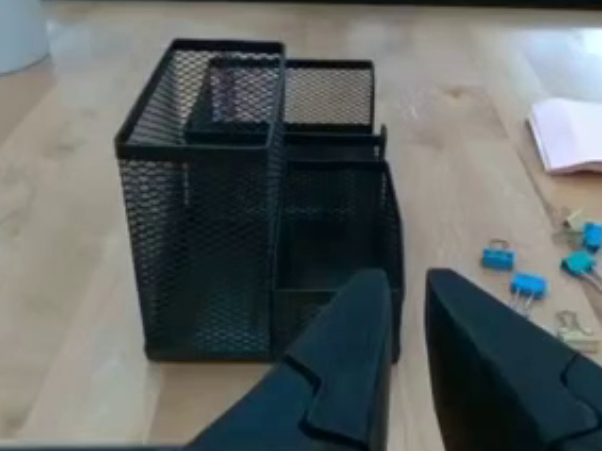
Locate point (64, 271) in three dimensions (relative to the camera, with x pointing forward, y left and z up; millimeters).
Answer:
(342, 114, -22)

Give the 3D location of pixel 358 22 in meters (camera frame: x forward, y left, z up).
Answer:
(0.655, -0.056, 0.198)

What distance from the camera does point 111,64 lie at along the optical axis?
21.90 inches

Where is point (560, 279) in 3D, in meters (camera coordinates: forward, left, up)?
(0.333, -0.127, -0.026)

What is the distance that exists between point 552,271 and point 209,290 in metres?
0.171

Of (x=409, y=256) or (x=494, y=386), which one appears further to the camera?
(x=409, y=256)

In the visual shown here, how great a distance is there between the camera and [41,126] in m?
0.469

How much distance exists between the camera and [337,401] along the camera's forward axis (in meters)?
0.066

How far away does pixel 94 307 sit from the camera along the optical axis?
0.320 m

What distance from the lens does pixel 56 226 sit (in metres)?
0.373

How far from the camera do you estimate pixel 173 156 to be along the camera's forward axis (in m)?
0.238

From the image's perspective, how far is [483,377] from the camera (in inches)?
2.97

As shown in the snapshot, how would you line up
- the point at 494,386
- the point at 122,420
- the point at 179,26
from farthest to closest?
1. the point at 179,26
2. the point at 122,420
3. the point at 494,386

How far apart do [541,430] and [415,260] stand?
288 mm

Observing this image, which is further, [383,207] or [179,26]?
[179,26]

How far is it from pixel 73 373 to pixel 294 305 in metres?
0.094

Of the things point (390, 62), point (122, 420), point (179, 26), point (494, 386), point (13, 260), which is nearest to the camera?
point (494, 386)

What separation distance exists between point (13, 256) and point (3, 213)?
42 millimetres

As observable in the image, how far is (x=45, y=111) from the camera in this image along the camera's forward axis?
0.488m

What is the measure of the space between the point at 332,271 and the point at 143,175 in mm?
121

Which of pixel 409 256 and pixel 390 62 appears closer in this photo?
pixel 409 256

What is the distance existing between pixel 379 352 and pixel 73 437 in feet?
0.711

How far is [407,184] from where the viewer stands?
16.02 inches
